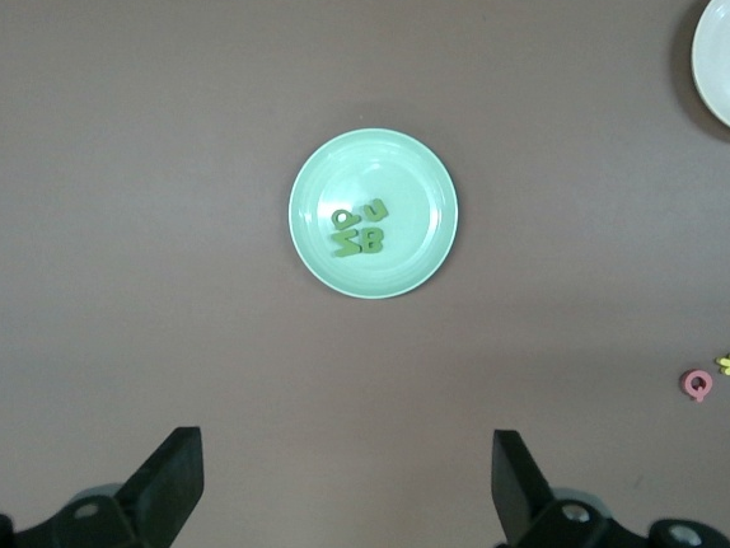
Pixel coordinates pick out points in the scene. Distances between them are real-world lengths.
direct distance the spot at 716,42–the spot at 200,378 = 29.2 inches
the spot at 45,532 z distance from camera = 4.1 inches
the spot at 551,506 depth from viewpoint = 4.2 inches
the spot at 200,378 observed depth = 24.9 inches
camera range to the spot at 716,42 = 21.9 inches
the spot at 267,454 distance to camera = 25.0 inches
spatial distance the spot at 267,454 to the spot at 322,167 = 14.5 inches
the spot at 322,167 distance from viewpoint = 23.4 inches
